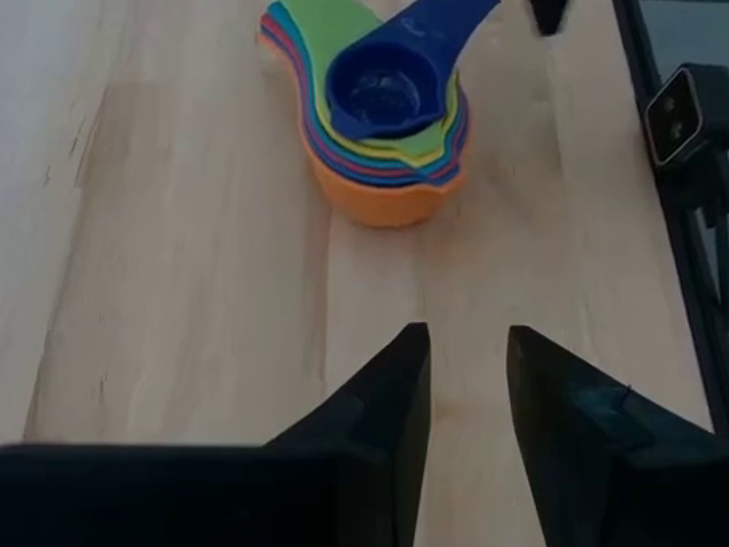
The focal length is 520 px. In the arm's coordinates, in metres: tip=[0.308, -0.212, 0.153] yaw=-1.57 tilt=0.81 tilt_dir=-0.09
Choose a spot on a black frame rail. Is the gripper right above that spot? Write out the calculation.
Black frame rail: pixel (667, 212)
Going straight down, the gripper lands at: (422, 448)
Offset right in the image ≈ 0.145 m
Offset up in the image ≈ 0.133 m
Image right, in the arm's axes = (cos(yaw), sin(yaw)) = (cos(-1.57), sin(-1.57)) = (0.001, -1.000)
Image up, in the arm's axes = (-sin(yaw), cos(yaw)) = (1.000, 0.001)
Move = offset right × image right + offset up × image up = 0.145 × (0.001, -1.000) + 0.133 × (1.000, 0.001) = (0.133, -0.145) m
New position = tip + move = (0.308, -0.212) + (0.133, -0.145) = (0.441, -0.357) m
Length of the move = √(0.133² + (-0.145)²) = 0.197 m
Lined up (within 0.02 m)? 0.197 ≥ 0.02, so no
